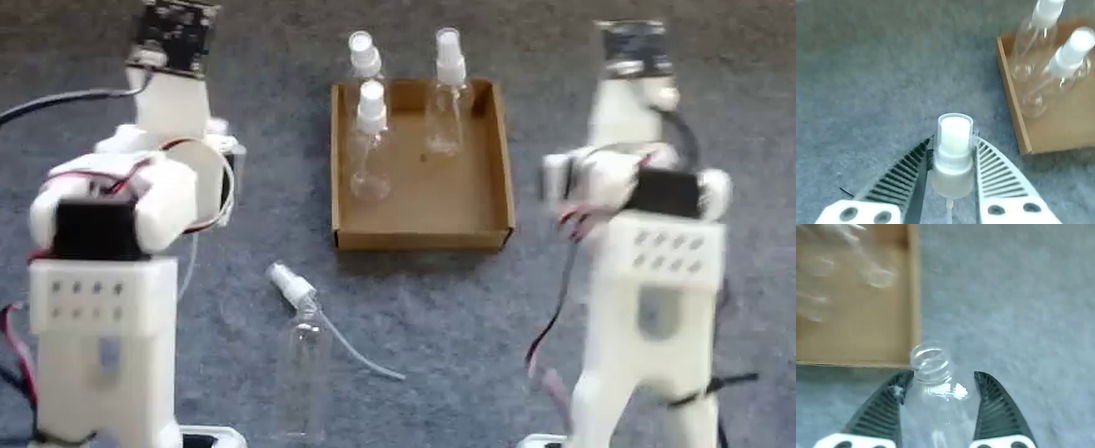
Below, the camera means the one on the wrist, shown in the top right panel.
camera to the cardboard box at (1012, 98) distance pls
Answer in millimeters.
257
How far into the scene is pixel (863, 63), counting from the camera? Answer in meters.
0.344
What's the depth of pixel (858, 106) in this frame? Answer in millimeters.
327
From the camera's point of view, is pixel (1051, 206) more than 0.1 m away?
yes
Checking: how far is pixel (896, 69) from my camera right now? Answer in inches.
13.1
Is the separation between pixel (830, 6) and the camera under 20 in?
yes
